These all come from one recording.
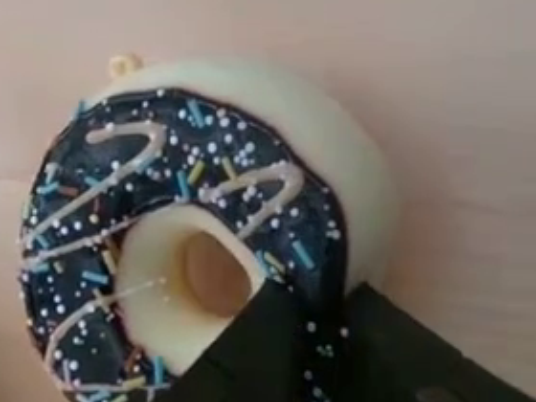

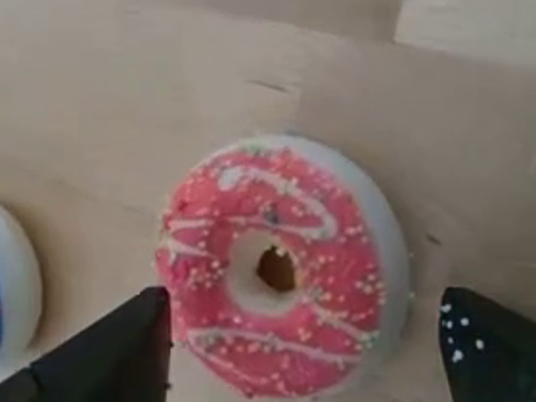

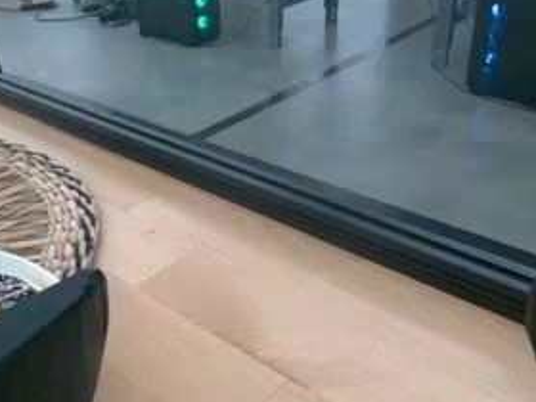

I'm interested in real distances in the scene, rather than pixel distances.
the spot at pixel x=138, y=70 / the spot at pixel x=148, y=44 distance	44.8 cm.
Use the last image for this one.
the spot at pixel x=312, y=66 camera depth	318.1 cm.
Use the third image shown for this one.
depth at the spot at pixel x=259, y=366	30.1 cm.
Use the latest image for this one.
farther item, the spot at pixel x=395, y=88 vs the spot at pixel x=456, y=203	The spot at pixel x=395, y=88.
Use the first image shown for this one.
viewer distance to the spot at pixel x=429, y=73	12.3 cm.
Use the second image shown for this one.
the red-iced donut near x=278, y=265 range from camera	11.6 cm.
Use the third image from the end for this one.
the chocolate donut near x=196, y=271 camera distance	12.2 cm.
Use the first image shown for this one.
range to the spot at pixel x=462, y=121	12.0 cm.
